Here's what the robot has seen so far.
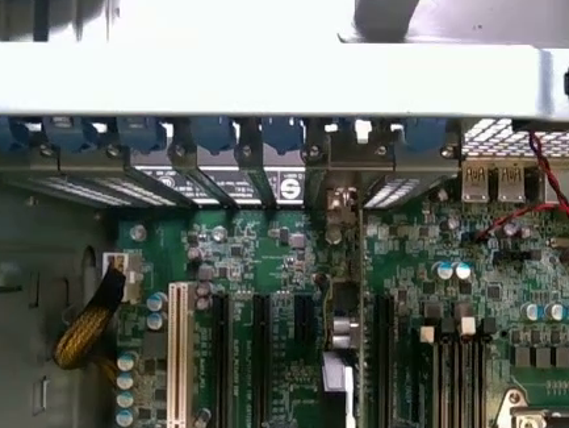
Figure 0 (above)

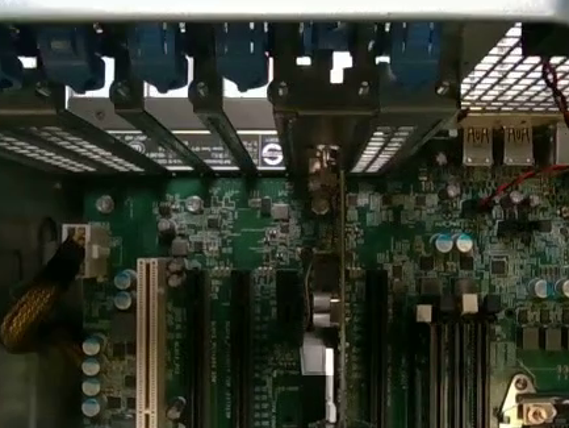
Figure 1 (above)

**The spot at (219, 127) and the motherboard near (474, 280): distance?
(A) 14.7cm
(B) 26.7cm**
A

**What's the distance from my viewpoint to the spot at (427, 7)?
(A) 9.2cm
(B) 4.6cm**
A

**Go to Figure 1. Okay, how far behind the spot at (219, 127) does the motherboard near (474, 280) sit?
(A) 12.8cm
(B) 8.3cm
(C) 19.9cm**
B

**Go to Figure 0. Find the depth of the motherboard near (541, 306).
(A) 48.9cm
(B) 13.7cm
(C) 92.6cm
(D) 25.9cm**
D

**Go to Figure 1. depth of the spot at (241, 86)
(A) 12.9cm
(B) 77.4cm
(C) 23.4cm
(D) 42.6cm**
A

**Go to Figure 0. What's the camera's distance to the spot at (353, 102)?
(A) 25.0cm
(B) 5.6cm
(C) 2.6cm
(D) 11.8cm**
D

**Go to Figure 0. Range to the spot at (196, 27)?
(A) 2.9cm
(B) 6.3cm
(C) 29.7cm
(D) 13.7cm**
C

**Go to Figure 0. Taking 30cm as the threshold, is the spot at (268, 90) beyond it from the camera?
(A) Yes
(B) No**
B

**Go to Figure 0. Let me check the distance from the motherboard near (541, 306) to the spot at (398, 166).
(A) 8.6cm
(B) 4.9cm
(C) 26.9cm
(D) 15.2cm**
D

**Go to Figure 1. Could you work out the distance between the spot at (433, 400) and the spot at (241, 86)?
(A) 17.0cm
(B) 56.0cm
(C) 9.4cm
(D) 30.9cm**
A

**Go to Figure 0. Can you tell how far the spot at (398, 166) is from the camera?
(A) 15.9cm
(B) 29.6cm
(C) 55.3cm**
A

